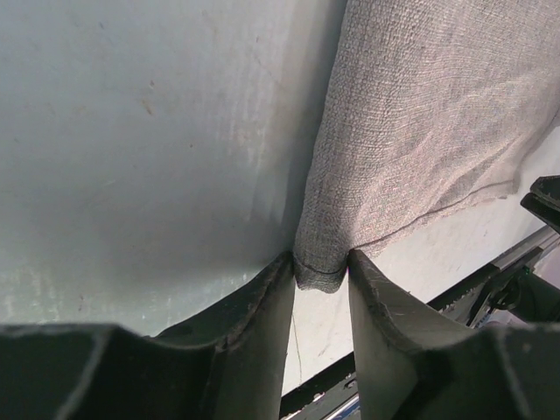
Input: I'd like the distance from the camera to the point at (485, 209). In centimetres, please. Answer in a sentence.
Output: Looking through the camera, the point at (485, 209) is about 28.5 centimetres away.
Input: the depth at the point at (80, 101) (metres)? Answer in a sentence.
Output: The point at (80, 101) appears at a camera distance of 0.079 metres.
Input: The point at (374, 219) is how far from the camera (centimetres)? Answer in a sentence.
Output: The z-distance from the camera to the point at (374, 219) is 16.1 centimetres.
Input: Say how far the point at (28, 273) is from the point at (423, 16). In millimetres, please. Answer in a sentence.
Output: In the real scene, the point at (28, 273) and the point at (423, 16) are separated by 131 millimetres, point to point.
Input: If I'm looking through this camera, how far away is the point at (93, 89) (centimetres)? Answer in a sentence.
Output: In this image, the depth of the point at (93, 89) is roughly 7.9 centimetres.
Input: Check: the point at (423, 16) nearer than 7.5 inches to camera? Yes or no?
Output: Yes
